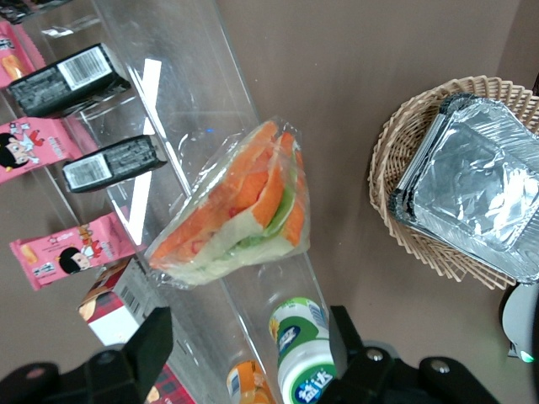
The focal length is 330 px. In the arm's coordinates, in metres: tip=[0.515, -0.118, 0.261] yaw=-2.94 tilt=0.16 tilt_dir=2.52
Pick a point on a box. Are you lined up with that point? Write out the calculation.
Box: at (120, 299)
Going straight down, the gripper lands at: (243, 192)
Offset right in the image ≈ -0.126 m
Offset up in the image ≈ -0.077 m
Image right, in the arm's axes = (cos(yaw), sin(yaw)) = (cos(-2.94), sin(-2.94)) = (-0.980, -0.200)
Image up, in the arm's axes = (-sin(yaw), cos(yaw)) = (0.200, -0.980)
Move = offset right × image right + offset up × image up = -0.126 × (-0.980, -0.200) + (-0.077) × (0.200, -0.980) = (0.108, 0.101) m
New position = tip + move = (0.515, -0.118) + (0.108, 0.101) = (0.623, -0.017) m
Distance to move = √(0.108² + 0.101²) = 0.148 m
Lined up (within 0.02 m)? 0.148 ≥ 0.02, so no
